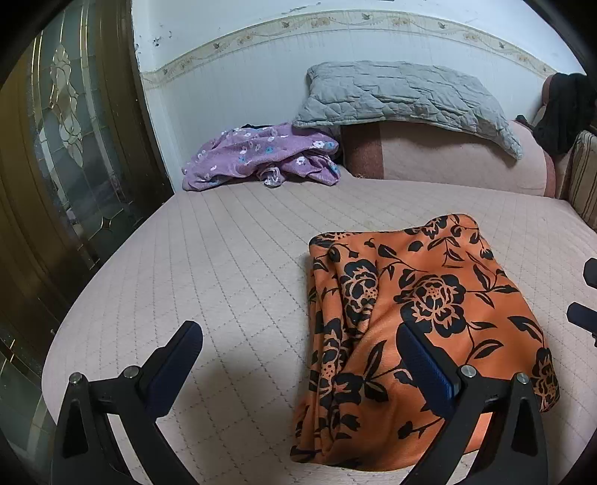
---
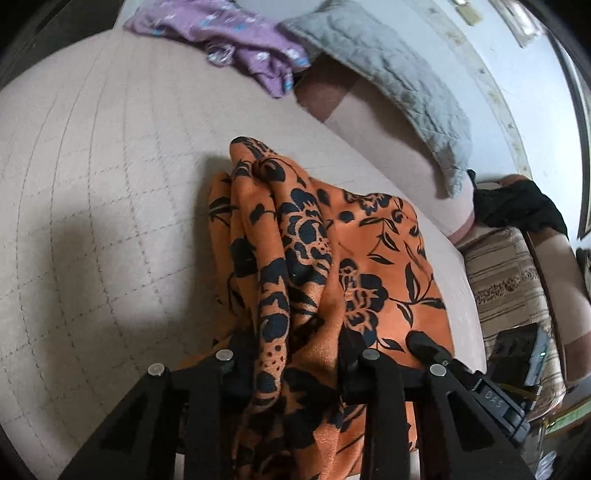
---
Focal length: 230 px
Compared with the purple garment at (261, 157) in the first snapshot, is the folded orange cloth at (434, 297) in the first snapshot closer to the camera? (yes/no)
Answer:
Yes.
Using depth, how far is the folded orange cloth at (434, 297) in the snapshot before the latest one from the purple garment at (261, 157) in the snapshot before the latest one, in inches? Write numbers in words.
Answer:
Nineteen inches.
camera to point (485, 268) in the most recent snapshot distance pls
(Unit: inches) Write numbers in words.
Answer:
Twenty-six inches.
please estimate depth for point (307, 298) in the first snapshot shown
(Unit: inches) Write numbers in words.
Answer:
Ten inches.
